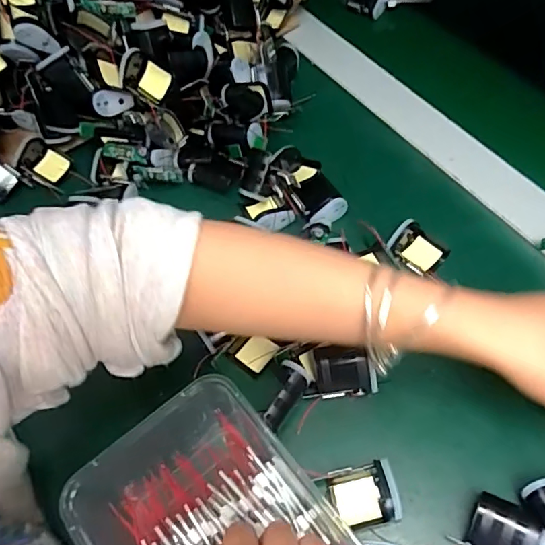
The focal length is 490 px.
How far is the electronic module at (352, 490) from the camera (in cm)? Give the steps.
Edge pixels: (316, 485), (390, 466)
Real size ≈ 4.7 cm
Apparent size = √((390 − 316)² + (485 − 466)²) = 76 px
Depth = focal length × real size ÷ apparent size = 490 × 4.7 ÷ 76 = 30.3 cm
